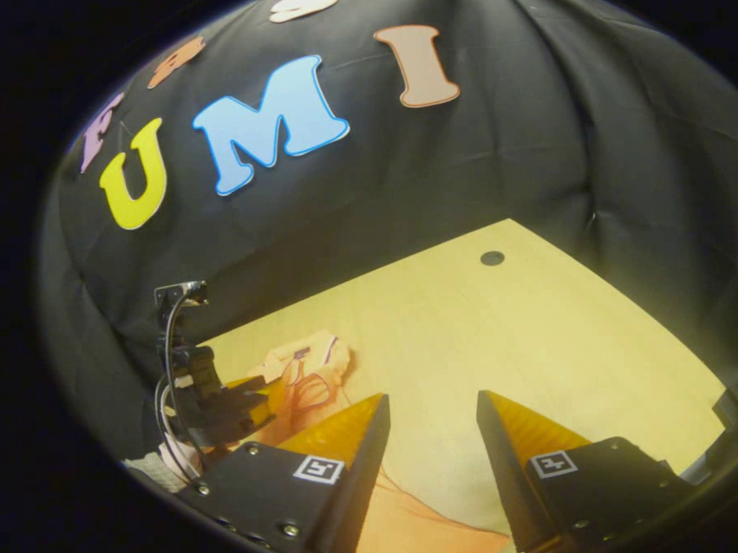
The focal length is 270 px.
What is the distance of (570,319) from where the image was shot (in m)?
0.30

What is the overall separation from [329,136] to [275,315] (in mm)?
516

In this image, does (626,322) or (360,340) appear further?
(360,340)

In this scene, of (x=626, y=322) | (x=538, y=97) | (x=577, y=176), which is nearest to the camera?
(x=626, y=322)

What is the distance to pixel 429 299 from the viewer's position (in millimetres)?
489

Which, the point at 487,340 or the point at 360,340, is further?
the point at 360,340

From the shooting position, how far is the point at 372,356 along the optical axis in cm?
42.0

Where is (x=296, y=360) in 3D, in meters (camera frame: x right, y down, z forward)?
(-0.153, 0.186, 0.491)

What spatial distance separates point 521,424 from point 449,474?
207 millimetres

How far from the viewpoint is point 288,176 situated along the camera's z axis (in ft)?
1.74

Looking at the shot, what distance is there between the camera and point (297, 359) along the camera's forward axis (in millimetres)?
493

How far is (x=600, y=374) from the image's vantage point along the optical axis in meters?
0.21

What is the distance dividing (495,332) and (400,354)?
0.15 metres

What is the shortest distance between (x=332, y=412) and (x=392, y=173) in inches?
21.21

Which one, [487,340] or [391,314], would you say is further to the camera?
[391,314]

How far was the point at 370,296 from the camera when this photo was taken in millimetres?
582

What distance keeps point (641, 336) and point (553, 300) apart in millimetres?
169

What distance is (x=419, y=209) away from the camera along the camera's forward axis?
600 mm

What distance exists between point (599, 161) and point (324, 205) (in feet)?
2.17

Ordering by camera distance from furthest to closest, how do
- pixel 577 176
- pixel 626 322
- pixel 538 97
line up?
pixel 577 176, pixel 538 97, pixel 626 322

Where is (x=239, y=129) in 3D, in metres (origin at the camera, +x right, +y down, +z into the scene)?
(-0.326, -0.375, 0.460)

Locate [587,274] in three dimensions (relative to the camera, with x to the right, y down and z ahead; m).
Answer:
(0.384, -0.007, 0.349)

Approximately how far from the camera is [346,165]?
0.53 metres
